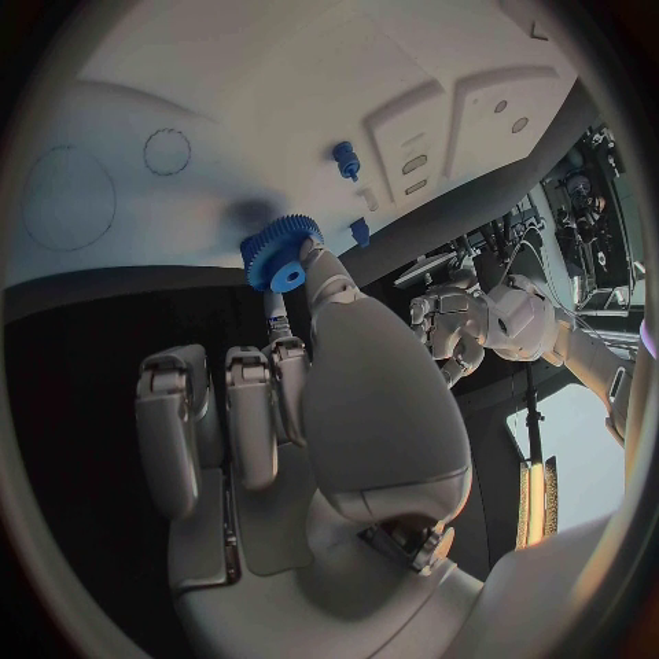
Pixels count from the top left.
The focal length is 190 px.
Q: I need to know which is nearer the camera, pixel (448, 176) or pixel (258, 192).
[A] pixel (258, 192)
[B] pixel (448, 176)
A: A
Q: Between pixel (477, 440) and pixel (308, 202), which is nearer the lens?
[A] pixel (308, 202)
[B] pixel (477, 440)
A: A
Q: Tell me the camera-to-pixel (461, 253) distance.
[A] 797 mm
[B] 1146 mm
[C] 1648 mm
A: B
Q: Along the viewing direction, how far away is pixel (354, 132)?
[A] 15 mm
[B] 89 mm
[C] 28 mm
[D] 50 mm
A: B
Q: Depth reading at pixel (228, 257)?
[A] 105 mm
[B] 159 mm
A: B
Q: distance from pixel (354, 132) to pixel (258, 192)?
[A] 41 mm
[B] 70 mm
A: B
